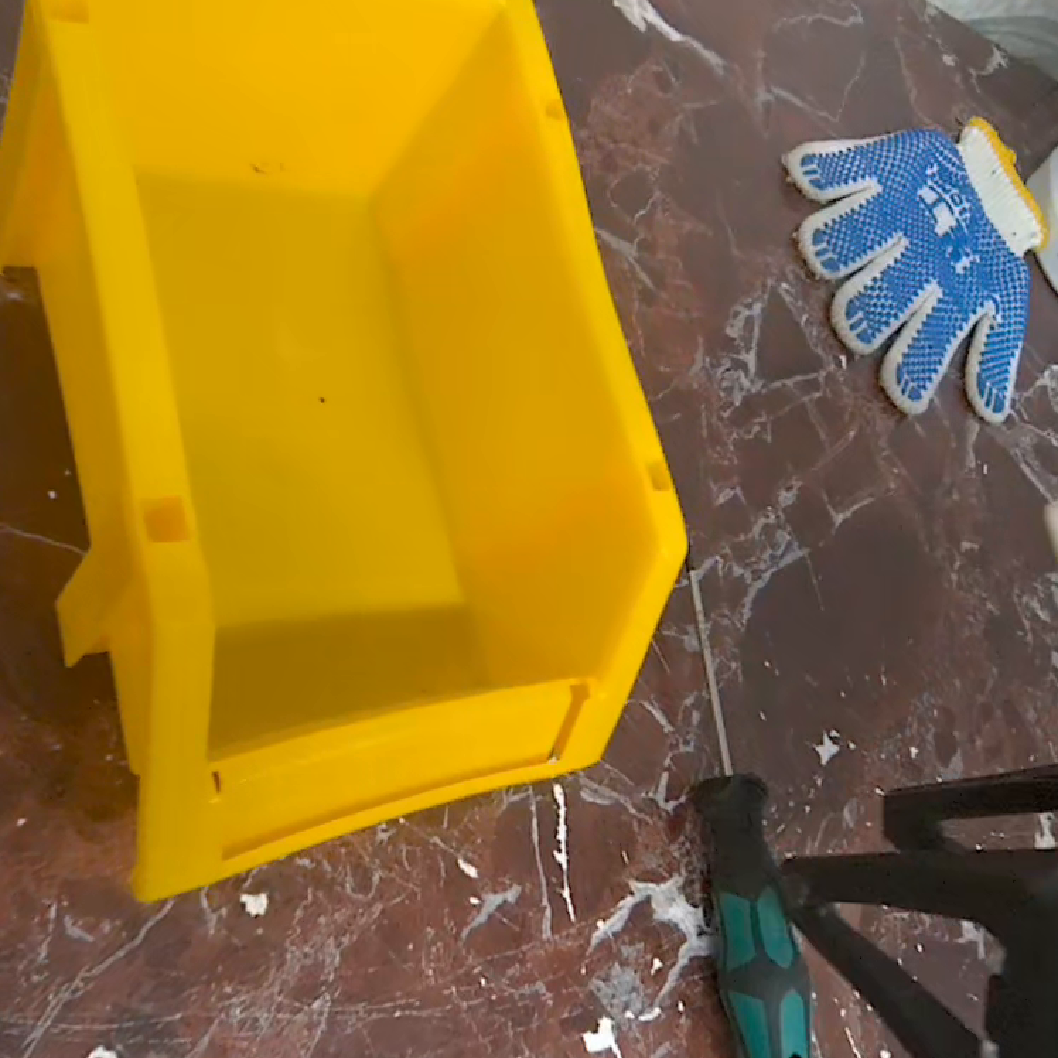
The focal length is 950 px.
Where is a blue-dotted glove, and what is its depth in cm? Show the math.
Pixel: (924, 229)
Endpoints: (906, 131), (940, 378)
Apparent span = √((940 - 906)² + (378 - 131)²) = 249 px
Real span ≈ 12.5 cm
Distance from the camera = focal length · real span / apparent span = 950 · 12.5 / 249 = 47.7 cm
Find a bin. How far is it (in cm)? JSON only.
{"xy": [368, 589], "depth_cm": 25.9}
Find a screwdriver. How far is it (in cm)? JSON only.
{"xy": [754, 948], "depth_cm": 27.3}
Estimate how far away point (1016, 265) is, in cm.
50.5
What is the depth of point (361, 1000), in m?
0.230
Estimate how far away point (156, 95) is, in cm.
22.5
